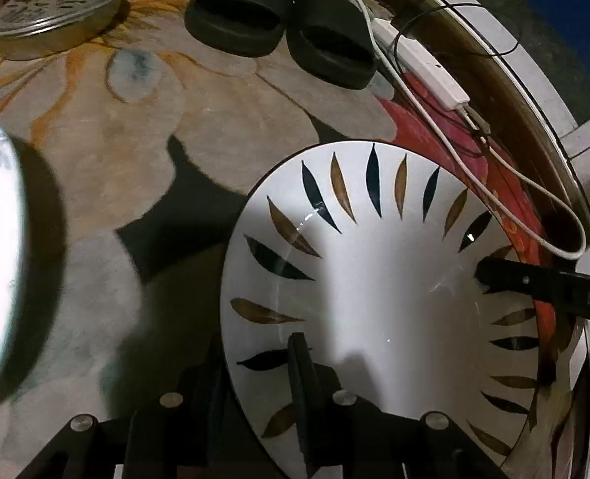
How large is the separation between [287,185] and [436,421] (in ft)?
0.380

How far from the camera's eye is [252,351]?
109 mm

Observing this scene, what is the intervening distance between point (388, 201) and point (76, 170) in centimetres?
18.9

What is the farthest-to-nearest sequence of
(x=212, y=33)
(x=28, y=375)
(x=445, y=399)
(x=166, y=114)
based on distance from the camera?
(x=212, y=33), (x=166, y=114), (x=445, y=399), (x=28, y=375)

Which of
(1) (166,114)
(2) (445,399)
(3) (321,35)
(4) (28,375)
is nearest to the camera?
(4) (28,375)

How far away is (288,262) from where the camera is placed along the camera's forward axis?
5.66 inches

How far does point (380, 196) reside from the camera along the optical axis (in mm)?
178

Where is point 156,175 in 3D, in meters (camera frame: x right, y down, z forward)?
(-0.081, -0.039, 0.164)

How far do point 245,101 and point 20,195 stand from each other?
0.563ft

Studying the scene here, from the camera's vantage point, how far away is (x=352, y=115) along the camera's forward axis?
0.264m

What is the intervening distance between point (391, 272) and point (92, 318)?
0.164 m

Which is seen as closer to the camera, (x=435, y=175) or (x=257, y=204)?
(x=257, y=204)

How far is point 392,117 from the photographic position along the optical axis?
296 mm

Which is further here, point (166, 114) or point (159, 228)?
point (166, 114)

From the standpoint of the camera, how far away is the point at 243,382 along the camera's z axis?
0.099 metres

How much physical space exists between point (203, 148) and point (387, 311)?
15.0 cm

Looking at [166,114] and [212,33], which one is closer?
[166,114]

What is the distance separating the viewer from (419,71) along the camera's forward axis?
366 millimetres

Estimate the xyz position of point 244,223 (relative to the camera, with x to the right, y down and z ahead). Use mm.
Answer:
(-20, -7, 122)

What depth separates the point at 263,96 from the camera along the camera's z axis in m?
0.226

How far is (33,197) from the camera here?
0.412 feet

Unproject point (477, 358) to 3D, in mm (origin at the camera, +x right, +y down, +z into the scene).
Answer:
(123, 75, 164)

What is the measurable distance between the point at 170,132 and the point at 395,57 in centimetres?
33.9
